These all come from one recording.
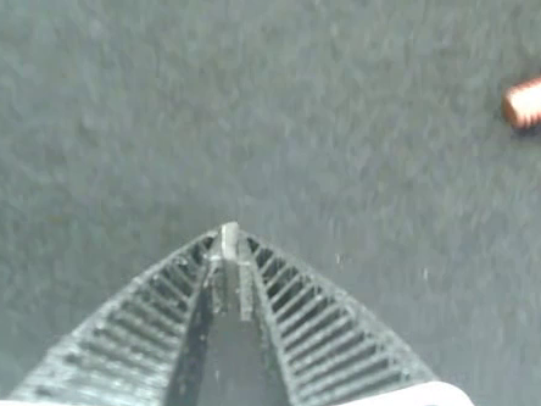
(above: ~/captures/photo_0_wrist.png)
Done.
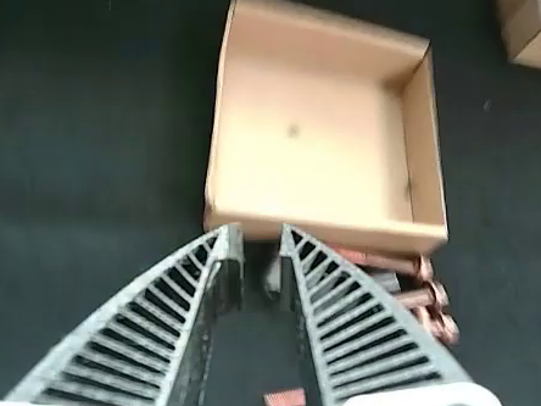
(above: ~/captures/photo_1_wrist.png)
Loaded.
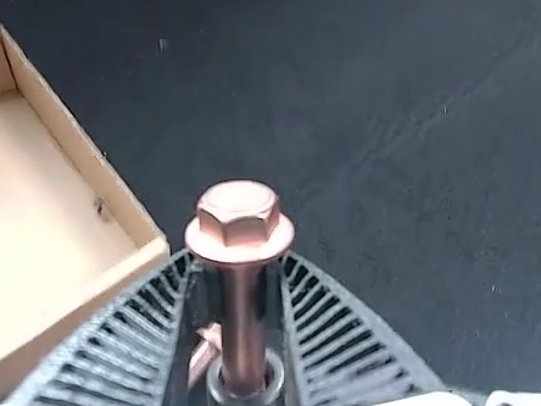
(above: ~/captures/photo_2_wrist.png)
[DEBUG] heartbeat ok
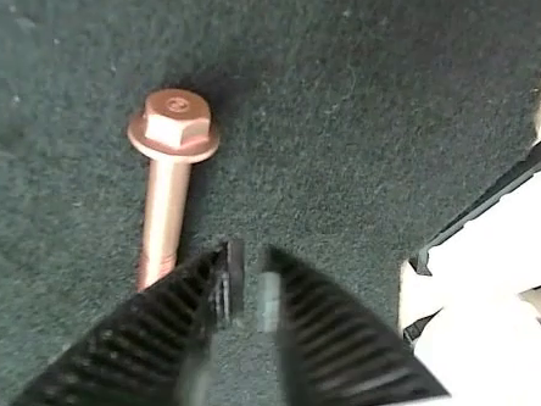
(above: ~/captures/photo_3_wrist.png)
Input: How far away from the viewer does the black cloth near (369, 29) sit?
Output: about 13.6 cm
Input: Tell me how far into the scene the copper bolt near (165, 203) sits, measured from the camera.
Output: about 14.4 cm
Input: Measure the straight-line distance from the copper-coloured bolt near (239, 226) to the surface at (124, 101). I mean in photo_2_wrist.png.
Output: about 21.7 cm
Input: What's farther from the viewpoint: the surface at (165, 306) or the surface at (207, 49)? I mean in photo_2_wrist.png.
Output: the surface at (207, 49)
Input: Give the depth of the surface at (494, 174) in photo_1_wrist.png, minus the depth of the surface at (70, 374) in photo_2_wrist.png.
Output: 33.4 cm
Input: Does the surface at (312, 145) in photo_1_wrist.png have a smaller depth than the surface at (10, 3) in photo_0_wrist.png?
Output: no
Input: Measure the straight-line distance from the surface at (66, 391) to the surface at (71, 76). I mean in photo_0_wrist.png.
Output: about 7.8 cm
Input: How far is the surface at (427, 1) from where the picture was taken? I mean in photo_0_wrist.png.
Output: about 12.8 cm
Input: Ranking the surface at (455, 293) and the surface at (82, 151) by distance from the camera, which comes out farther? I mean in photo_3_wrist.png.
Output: the surface at (455, 293)
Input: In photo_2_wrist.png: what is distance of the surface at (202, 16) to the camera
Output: about 35.2 cm
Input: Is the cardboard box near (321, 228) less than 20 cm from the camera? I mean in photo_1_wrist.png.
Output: no
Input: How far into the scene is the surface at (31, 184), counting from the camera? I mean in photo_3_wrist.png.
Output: about 14.0 cm
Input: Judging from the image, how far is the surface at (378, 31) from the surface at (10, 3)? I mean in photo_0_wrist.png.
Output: about 8.8 cm
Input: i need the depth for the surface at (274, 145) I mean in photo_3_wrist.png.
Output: about 15.1 cm
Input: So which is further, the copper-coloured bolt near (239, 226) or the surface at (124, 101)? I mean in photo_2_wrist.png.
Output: the surface at (124, 101)
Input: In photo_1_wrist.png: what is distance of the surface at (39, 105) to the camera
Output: about 34.0 cm
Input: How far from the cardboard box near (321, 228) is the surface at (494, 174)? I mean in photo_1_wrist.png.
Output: about 17.3 cm
